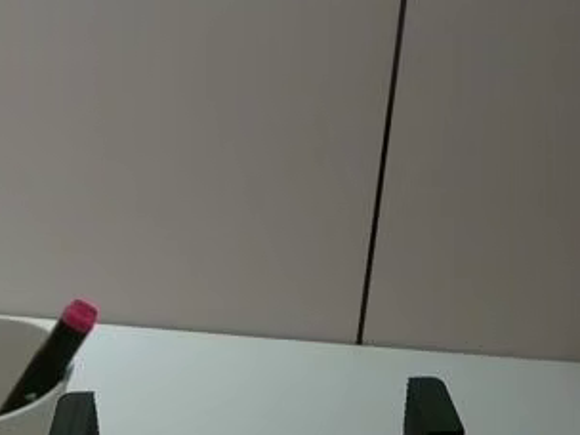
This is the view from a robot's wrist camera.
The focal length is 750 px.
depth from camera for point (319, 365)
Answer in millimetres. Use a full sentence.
The camera sees point (319, 365) at a depth of 545 mm.
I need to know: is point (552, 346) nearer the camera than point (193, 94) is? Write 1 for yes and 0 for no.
0
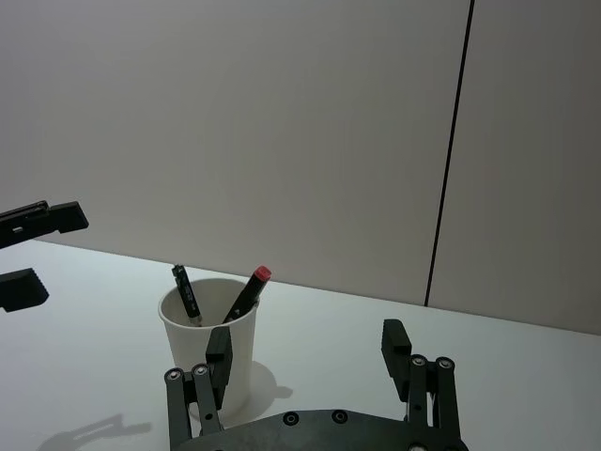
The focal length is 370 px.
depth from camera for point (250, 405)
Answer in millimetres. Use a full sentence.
The camera sees point (250, 405) at a depth of 361 mm.
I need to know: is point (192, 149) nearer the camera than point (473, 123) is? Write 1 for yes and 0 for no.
0
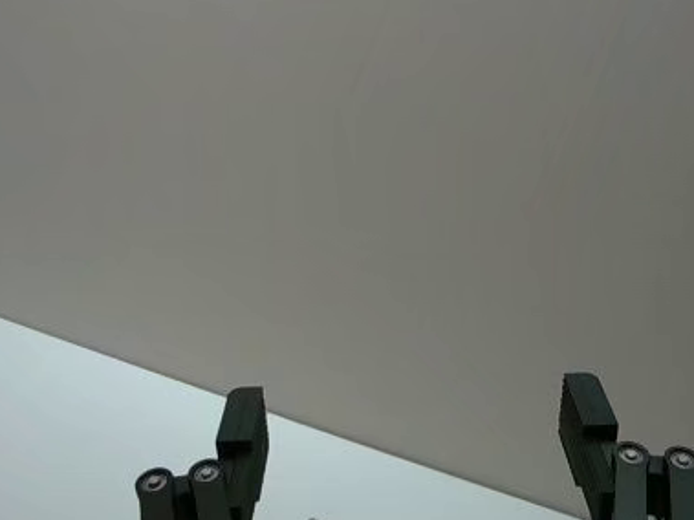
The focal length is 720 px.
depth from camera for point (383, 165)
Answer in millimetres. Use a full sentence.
The camera sees point (383, 165) at a depth of 477 mm.
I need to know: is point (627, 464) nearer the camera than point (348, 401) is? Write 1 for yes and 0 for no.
1
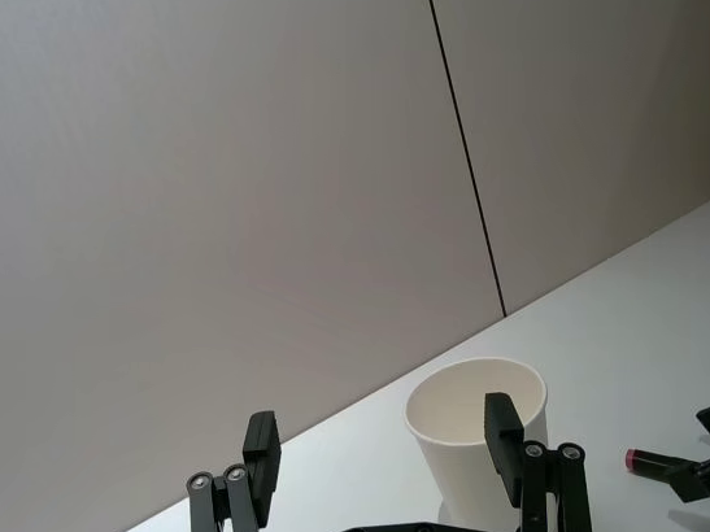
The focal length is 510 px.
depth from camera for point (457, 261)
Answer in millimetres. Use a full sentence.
The camera sees point (457, 261) at a depth of 580 mm.
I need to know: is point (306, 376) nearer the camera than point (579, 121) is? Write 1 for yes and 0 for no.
1
